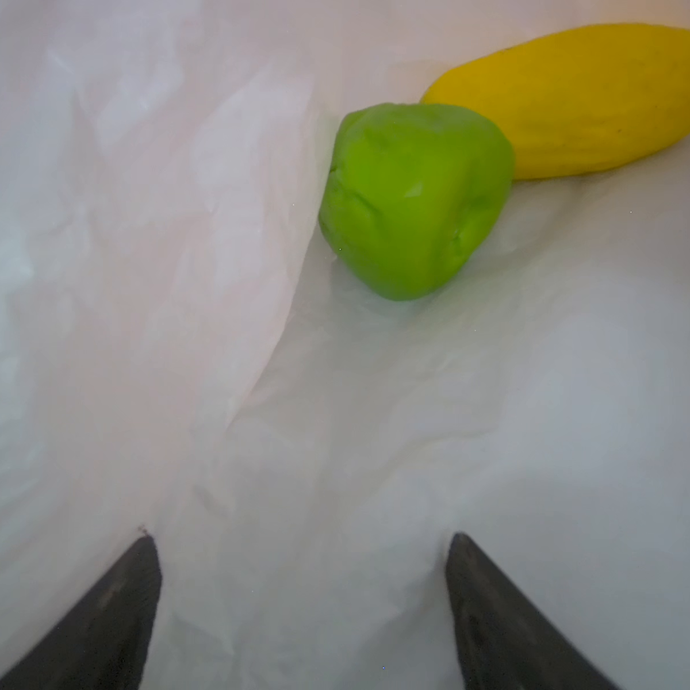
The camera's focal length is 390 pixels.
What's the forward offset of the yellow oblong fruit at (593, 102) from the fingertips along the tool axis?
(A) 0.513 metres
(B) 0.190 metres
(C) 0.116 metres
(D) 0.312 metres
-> C
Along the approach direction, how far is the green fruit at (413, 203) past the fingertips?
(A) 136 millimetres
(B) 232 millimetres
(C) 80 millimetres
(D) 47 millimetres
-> C
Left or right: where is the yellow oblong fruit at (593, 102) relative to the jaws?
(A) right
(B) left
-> A
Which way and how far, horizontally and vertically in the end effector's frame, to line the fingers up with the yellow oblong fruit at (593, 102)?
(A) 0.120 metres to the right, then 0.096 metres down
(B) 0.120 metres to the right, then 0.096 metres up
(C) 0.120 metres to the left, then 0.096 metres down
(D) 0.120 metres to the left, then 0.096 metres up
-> B
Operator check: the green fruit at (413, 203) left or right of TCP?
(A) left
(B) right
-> B
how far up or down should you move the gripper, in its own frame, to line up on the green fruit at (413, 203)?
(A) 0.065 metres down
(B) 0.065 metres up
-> B
